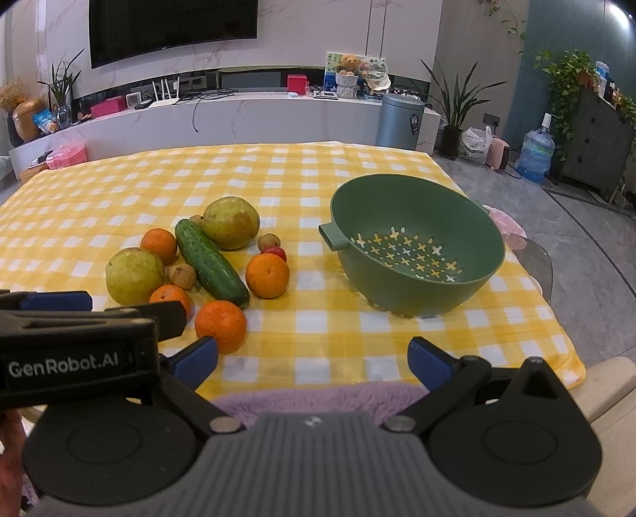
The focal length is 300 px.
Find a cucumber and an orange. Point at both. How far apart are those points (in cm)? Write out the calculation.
Cucumber: at (219, 278), depth ≈ 27.7 cm
Orange: at (222, 320), depth ≈ 23.7 cm
Gap across the image ≈ 3.6 cm
Depth gap = 27.7 - 23.7 = 4.0 cm
Total distance = √(gap across the image² + depth gap²) = √(3.6² + 4.0²) = 5.4 cm
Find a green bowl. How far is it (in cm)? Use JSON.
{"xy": [416, 246], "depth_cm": 38.2}
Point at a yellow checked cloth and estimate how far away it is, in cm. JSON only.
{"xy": [71, 218], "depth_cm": 40.5}
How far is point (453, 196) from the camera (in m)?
0.343
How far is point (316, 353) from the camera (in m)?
0.260
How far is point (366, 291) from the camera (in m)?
0.286
